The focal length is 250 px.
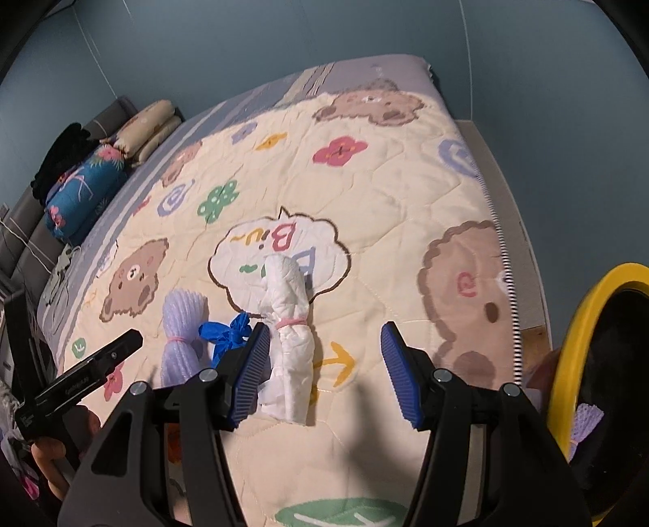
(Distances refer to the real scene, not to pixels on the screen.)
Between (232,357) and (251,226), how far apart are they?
0.267m

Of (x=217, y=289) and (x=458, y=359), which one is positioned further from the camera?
(x=217, y=289)

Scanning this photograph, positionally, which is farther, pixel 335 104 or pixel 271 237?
pixel 335 104

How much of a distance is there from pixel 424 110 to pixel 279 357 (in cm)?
46.3

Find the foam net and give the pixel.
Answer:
[181,337]

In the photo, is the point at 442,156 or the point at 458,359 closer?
the point at 458,359

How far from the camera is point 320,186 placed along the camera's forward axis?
1.074ft

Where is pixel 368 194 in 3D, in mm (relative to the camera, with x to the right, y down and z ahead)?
(50, -82, 287)

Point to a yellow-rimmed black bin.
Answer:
[584, 365]

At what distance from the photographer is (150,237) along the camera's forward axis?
1.460ft

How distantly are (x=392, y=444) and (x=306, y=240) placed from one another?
220 mm

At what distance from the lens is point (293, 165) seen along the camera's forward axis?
0.379 meters

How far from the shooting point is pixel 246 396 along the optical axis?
0.257 feet

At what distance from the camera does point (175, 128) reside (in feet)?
4.754

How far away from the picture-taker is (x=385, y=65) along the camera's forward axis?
803 millimetres

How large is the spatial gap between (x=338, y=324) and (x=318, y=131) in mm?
357

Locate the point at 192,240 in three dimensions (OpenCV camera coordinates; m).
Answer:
(-0.221, -0.038, 0.371)

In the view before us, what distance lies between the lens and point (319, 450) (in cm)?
15.0

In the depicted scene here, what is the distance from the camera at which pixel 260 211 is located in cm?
34.5
